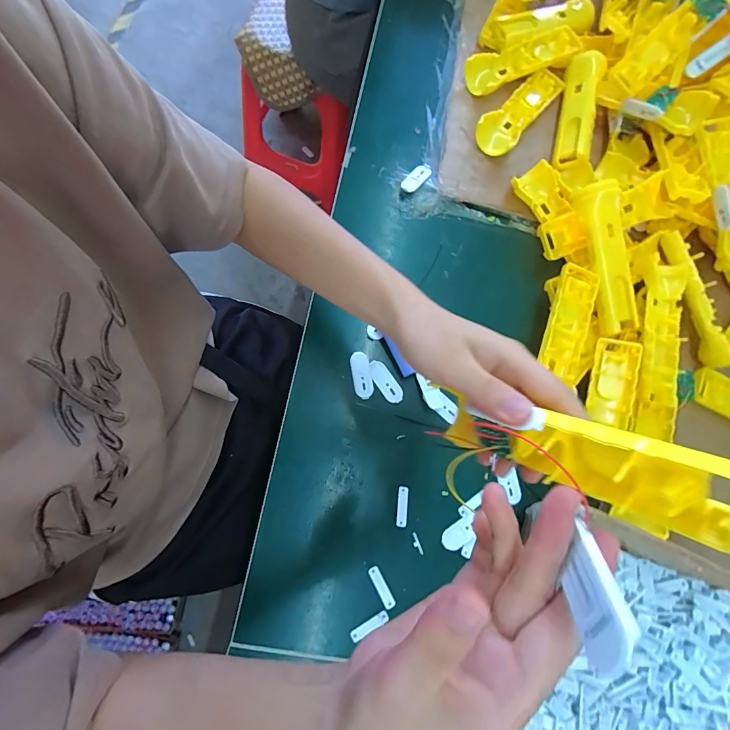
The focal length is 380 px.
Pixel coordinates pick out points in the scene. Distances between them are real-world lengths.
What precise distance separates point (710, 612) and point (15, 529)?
0.521 meters

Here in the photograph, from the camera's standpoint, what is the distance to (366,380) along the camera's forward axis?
1.323ft

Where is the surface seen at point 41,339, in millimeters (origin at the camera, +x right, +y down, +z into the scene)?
(-183, -14, 215)

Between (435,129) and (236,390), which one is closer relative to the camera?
(236,390)

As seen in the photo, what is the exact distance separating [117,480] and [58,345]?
0.109 meters

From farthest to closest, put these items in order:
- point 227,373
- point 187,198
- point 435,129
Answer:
1. point 435,129
2. point 227,373
3. point 187,198

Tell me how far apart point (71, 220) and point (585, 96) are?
1.924 feet

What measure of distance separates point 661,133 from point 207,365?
61.0cm

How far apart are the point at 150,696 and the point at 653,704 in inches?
15.53

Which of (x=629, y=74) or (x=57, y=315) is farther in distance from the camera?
(x=629, y=74)

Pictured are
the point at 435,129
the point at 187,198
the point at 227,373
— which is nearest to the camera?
the point at 187,198

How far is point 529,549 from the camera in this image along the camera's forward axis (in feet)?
0.531

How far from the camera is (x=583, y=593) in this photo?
143 millimetres

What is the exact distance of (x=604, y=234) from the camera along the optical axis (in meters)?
0.423

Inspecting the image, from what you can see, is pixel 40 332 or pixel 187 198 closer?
pixel 40 332

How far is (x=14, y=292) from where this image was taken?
19.3 centimetres

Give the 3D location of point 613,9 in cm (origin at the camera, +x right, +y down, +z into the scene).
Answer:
(32.7, -46.6, 51.7)

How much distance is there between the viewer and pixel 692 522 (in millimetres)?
165

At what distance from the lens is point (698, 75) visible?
0.476 m

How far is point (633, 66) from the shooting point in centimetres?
46.3

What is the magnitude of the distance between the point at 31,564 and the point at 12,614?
0.032 metres

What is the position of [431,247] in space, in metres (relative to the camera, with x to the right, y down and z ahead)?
(0.079, -0.139, 0.460)

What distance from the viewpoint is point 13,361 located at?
8.01 inches
